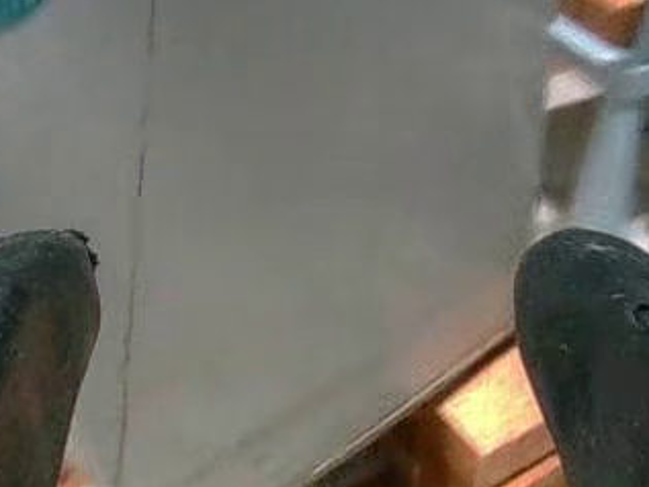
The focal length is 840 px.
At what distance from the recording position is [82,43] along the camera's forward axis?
0.38 m

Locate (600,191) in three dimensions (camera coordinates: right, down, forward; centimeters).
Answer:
(38.6, -7.4, 118.3)

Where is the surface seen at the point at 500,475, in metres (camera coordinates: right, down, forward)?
(0.161, 0.213, 0.773)

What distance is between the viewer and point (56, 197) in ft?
1.36

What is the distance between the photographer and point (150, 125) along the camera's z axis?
427 mm

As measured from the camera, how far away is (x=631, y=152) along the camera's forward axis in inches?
44.69

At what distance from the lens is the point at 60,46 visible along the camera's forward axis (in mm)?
374

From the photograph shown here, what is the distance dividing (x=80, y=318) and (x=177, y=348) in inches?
17.09

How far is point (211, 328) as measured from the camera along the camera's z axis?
1.741 ft

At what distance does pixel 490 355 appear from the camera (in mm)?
811

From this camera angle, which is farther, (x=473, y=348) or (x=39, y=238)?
(x=473, y=348)

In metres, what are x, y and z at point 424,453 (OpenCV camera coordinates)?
(0.104, 0.218, 0.871)

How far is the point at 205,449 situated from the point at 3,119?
0.993 ft

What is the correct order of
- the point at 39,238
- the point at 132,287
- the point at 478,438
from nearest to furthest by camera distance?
the point at 39,238 → the point at 132,287 → the point at 478,438

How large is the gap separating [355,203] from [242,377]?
14.4cm

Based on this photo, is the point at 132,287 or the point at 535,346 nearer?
the point at 535,346

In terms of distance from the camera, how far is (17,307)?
0.240 ft

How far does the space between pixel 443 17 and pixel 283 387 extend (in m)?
0.28

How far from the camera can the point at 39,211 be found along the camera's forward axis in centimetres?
41.2

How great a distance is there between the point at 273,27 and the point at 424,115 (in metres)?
0.15

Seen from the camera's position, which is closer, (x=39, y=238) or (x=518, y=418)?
(x=39, y=238)

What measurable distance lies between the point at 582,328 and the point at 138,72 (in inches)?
14.00

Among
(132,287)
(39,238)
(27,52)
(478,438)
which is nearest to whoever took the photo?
(39,238)
